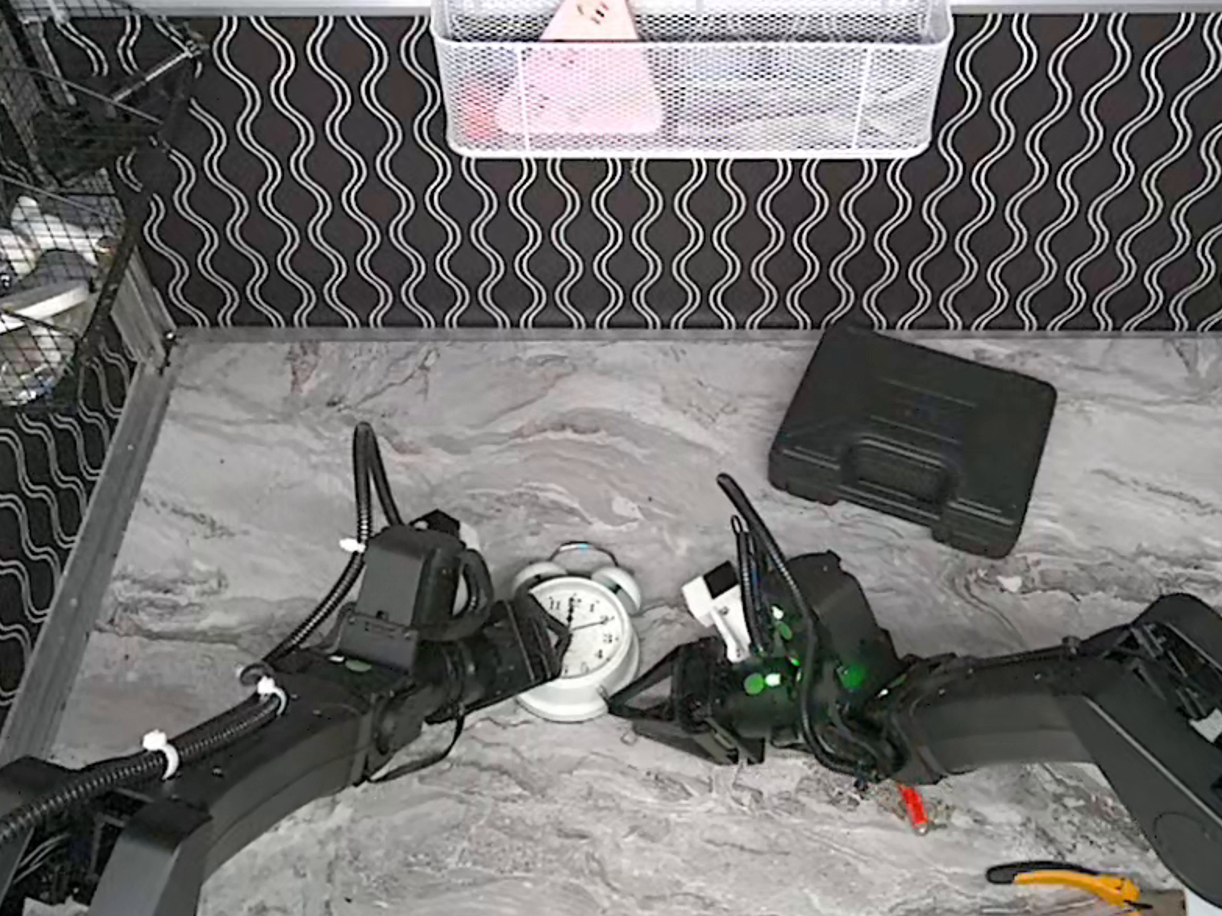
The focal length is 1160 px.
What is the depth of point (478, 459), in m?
1.128
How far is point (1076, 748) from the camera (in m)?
0.566
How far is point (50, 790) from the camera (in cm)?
47.5
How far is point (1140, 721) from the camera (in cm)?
53.6
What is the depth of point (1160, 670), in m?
0.588
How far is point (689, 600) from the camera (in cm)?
91.7
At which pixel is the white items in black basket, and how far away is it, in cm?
(36, 269), 88.0 cm
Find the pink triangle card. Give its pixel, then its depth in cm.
(587, 74), 91.5 cm
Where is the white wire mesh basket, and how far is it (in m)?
(536, 56), 0.915 m
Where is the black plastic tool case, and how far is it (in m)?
(877, 423), 1.084 m
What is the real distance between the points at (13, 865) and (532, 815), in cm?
49.3
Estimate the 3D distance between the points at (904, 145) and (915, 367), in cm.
27.5
